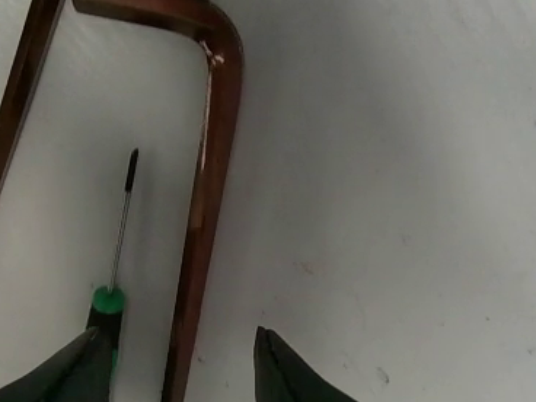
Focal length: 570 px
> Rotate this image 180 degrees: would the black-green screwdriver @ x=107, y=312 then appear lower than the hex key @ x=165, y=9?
no
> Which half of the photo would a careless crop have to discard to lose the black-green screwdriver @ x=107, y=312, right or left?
left
